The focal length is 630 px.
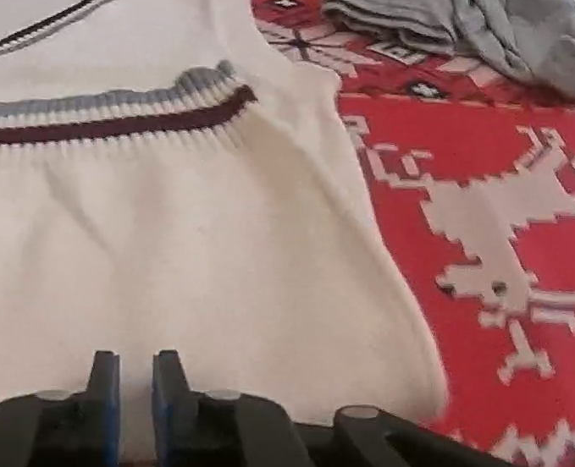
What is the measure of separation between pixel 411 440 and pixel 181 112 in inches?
8.41

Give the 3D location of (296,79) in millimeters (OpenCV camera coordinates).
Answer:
(6, -77, 315)

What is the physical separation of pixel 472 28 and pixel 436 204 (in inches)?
7.33

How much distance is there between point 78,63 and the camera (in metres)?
0.318

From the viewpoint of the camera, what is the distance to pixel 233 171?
0.807 feet

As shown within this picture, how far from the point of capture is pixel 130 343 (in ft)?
0.585

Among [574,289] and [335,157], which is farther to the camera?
[335,157]

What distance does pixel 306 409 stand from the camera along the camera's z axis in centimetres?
15.9

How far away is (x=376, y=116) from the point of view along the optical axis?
1.023ft

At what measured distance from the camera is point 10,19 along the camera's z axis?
0.369 metres

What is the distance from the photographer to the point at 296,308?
7.60 inches

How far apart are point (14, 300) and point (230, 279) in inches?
2.75

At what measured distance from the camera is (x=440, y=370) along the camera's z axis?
16.8 cm

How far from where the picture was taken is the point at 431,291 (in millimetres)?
221

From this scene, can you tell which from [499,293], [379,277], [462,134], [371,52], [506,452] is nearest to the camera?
[506,452]

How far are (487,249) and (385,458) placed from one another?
0.177m

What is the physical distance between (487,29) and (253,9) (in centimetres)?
16.2

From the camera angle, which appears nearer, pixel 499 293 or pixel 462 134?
pixel 499 293

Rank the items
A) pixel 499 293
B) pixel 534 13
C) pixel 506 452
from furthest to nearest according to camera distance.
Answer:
pixel 534 13 > pixel 499 293 > pixel 506 452

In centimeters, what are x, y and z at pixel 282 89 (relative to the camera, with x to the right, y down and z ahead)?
(-0.1, -7.1, 30.9)

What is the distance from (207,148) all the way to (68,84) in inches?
3.87

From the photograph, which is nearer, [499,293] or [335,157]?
[499,293]

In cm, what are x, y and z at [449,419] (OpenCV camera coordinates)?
(5.0, 5.5, 17.9)
